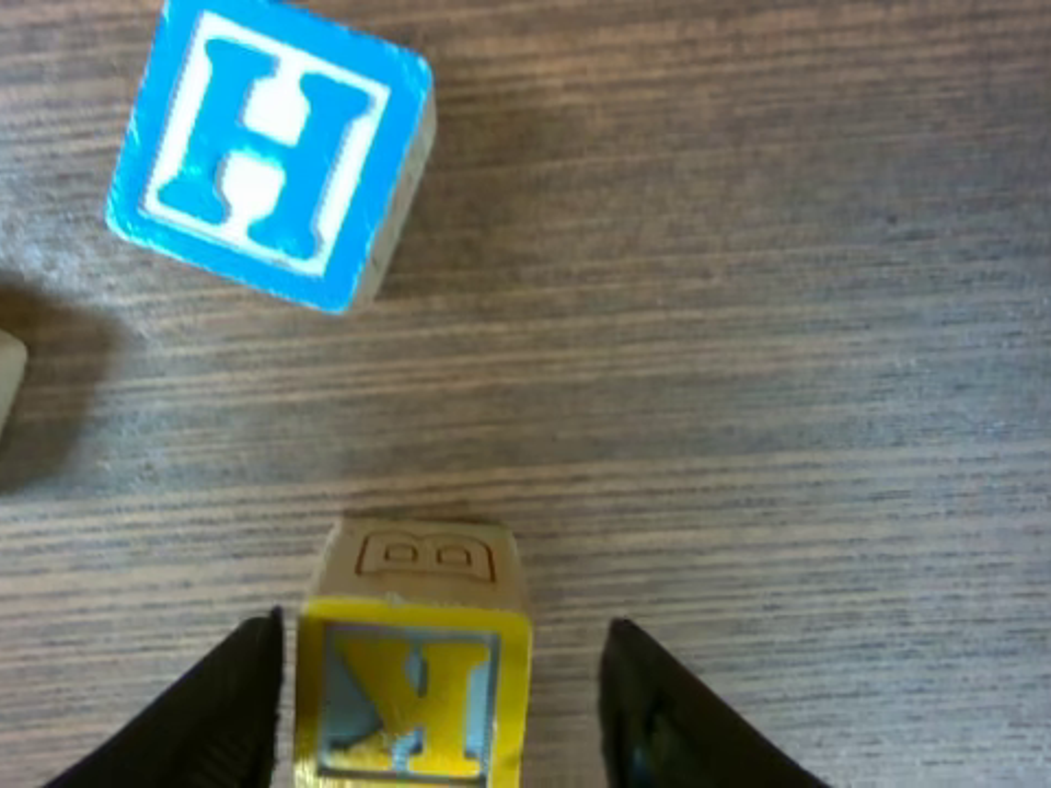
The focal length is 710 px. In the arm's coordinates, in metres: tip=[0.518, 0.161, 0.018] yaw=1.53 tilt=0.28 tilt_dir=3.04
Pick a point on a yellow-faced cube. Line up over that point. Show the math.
Yellow-faced cube: at (403, 655)
Where the gripper would land: (440, 652)
Offset right in the picture ≈ -0.005 m
Offset up in the picture ≈ 0.003 m
Picture right, in the arm's axes = (cos(yaw), sin(yaw)) = (cos(1.53), sin(1.53)) = (0.041, 0.999)
Picture up, in the arm's axes = (-sin(yaw), cos(yaw)) = (-0.999, 0.041)
Move = offset right × picture right + offset up × picture up = -0.005 × (0.041, 0.999) + 0.003 × (-0.999, 0.041) = (-0.003, -0.005) m
New position = tip + move = (0.518, 0.161) + (-0.003, -0.005) = (0.515, 0.156) m
Distance to move = √((-0.003)² + (-0.005)²) = 0.006 m
Lined up before the move (within 0.02 m)? 0.006 < 0.02, so yes
